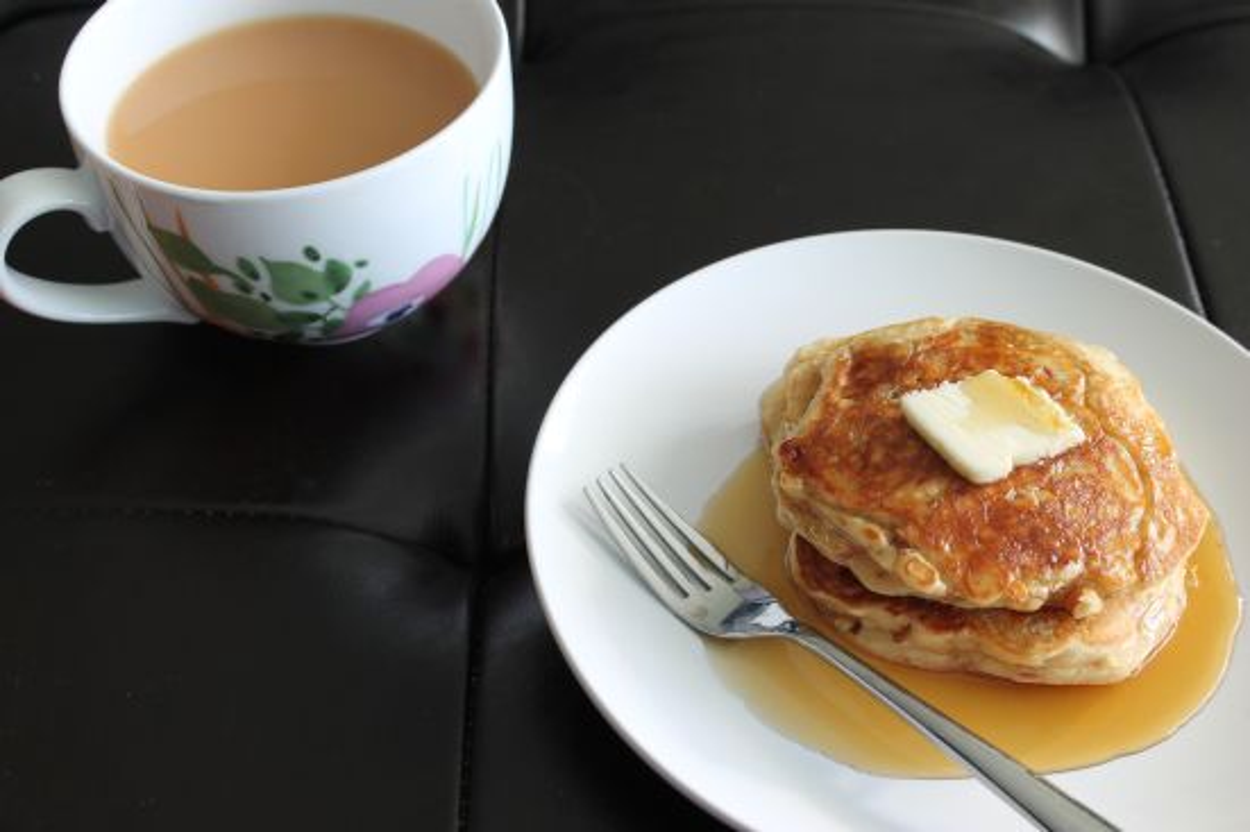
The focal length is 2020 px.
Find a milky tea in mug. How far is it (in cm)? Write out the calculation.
Position in the image: (286, 103)
Endpoints: (110, 130), (468, 75)
Size in pixels = sqrt((468 - 110)**2 + (130 - 75)**2) = 362 px
Physical size ~ 9.0 cm
Distance = focal length * physical size / size in pixels = 2020 * 9.0 / 362 = 50.2 cm
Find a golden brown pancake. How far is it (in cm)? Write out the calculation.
Position in the image: (953, 518)
Endpoints: (763, 418), (1203, 527)
Size in pixels = sqrt((1203 - 763)**2 + (527 - 418)**2) = 453 px
Physical size ~ 9.8 cm
Distance = focal length * physical size / size in pixels = 2020 * 9.8 / 453 = 43.7 cm
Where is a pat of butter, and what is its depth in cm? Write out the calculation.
Position in the image: (990, 425)
Endpoints: (904, 413), (1083, 434)
Size in pixels = sqrt((1083 - 904)**2 + (434 - 413)**2) = 180 px
Physical size ~ 3.9 cm
Distance = focal length * physical size / size in pixels = 2020 * 3.9 / 180 = 43.8 cm
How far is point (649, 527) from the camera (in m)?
0.457
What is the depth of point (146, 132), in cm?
49.6
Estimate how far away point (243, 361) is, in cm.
51.8
